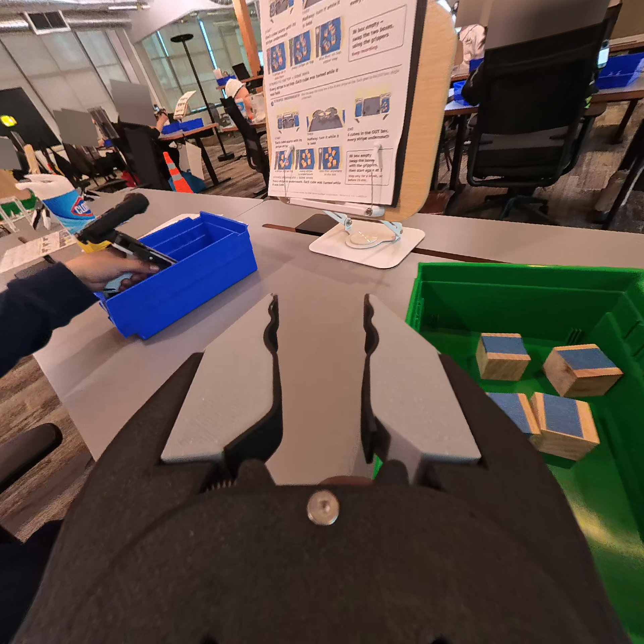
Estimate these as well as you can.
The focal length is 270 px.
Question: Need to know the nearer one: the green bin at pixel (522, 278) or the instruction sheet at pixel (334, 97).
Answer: green bin

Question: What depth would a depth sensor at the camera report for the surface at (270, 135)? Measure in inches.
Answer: 20.6

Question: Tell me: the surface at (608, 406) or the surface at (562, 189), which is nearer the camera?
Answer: surface at (608, 406)

